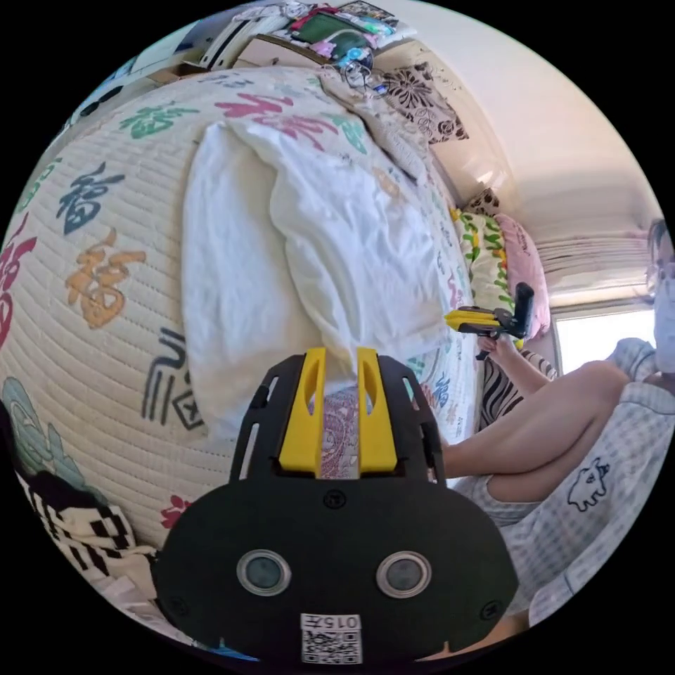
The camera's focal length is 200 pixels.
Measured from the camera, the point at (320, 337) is 0.230 m away.
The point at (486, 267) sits 1.012 m from the camera.
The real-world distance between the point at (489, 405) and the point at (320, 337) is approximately 1.339 m.
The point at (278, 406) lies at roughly 0.080 m from the camera.
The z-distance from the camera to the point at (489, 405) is 1.031 m.
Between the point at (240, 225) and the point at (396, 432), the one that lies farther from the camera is the point at (240, 225).
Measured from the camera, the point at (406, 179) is 0.563 m away.
